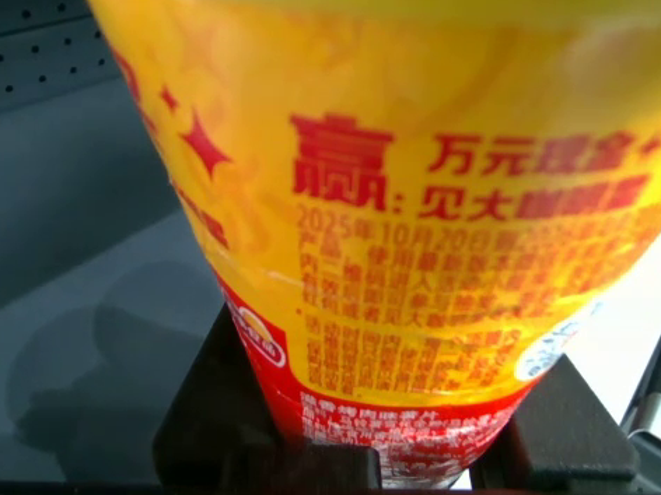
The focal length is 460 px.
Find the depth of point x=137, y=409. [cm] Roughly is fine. Close to 23 centimeters.
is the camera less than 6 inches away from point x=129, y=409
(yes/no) No
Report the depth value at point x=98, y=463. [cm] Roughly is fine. Looks like 21 centimeters.
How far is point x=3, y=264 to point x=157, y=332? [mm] ~94 millimeters
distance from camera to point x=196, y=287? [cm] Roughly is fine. Depth: 29 centimeters.
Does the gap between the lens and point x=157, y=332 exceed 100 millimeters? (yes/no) Yes
